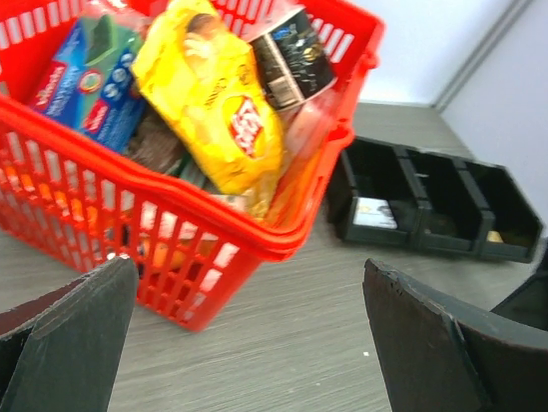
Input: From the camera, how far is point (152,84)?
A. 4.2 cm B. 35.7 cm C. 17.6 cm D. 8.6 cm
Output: B. 35.7 cm
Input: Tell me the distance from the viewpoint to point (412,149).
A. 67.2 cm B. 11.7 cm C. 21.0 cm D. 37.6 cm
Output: A. 67.2 cm
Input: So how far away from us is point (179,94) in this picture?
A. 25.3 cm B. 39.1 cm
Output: B. 39.1 cm
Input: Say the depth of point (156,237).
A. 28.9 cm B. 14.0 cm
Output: A. 28.9 cm
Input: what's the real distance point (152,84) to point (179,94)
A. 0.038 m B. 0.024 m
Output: A. 0.038 m
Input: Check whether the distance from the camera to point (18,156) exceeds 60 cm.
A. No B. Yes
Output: A. No
